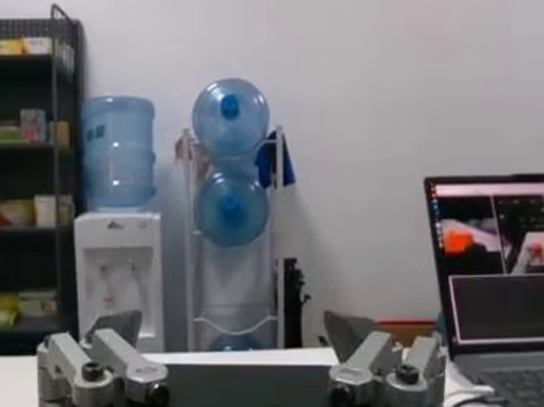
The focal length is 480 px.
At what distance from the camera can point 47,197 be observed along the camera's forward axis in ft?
5.538

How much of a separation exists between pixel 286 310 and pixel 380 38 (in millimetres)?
1221

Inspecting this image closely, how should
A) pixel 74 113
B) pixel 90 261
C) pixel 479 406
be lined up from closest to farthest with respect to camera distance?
pixel 479 406 → pixel 90 261 → pixel 74 113

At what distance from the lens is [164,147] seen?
1994mm

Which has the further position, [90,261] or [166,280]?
[166,280]

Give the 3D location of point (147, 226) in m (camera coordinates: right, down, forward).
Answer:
(-0.435, 0.081, 1.607)

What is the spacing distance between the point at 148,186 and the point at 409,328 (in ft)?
4.163

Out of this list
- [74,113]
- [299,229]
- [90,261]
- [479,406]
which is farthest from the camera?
[299,229]

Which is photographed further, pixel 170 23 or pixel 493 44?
pixel 493 44

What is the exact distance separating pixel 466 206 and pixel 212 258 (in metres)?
1.459

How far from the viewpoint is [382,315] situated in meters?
2.188

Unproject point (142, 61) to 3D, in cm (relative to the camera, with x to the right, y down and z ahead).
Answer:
(-54.7, -59.9, 195.3)

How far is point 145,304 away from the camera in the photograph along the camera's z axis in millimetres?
1655

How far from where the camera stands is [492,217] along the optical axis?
0.703 m

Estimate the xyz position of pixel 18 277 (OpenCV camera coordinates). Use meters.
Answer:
(-1.071, 0.312, 1.877)

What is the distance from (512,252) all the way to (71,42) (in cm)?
178.7

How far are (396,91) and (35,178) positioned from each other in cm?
158.8

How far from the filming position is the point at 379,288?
2179 millimetres

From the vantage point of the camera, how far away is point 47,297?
5.965ft

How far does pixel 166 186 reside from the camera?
6.583ft

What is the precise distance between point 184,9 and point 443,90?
116.0 cm

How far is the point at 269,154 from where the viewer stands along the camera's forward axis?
175.0cm

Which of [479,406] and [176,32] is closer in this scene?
[479,406]
